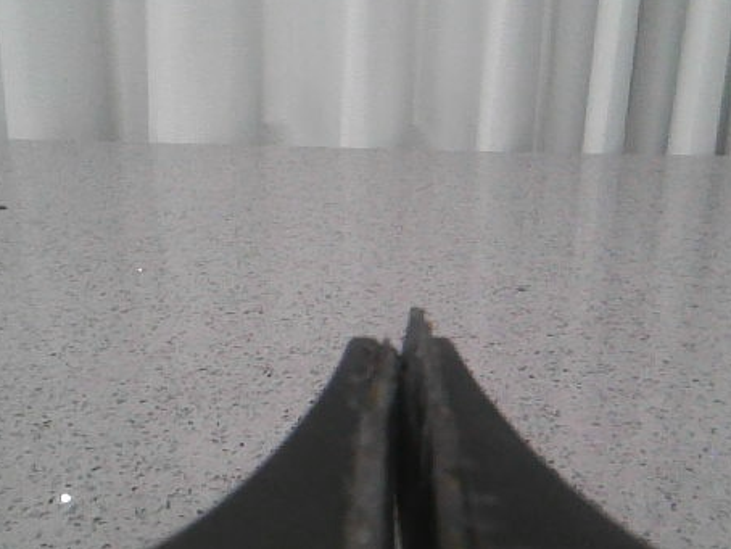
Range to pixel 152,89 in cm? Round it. 73 cm
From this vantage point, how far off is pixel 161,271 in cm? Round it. 45 cm
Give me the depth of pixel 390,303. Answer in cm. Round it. 41 cm
